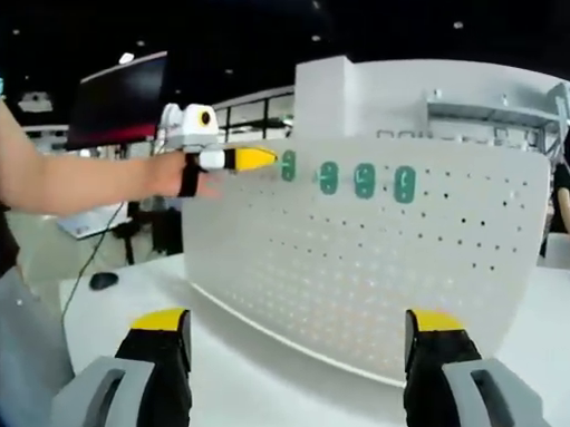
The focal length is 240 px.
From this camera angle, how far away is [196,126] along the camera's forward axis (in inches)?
12.36

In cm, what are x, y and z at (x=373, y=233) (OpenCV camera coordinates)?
(11.2, 2.7, 28.7)

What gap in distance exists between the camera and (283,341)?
0.412 meters

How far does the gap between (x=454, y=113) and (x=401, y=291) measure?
232.5 centimetres

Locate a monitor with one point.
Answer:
(121, 100)

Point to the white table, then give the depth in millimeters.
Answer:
(271,394), 283 millimeters

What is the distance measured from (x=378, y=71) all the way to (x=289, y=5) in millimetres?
1354

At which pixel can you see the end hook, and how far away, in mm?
(287,165), 357 mm

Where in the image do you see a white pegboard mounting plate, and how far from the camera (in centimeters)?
[383, 262], 28.3 centimeters

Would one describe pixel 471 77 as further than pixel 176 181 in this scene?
Yes

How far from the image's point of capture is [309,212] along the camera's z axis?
1.127 feet

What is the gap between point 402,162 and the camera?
25.2 centimetres

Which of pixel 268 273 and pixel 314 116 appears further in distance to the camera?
pixel 314 116

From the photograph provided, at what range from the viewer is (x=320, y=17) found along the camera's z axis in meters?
1.775

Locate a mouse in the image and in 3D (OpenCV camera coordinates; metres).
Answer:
[103, 279], at (-0.514, 0.191, 0.502)

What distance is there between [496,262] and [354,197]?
20.7 centimetres

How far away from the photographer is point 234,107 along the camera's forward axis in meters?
4.358

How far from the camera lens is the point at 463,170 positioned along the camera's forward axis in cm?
20.7

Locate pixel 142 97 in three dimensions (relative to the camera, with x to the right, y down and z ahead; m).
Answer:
(-0.529, -0.413, 0.672)

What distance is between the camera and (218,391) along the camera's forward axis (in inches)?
10.85

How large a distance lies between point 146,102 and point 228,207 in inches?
23.14

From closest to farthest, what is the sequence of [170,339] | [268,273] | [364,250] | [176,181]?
[170,339] < [364,250] < [176,181] < [268,273]
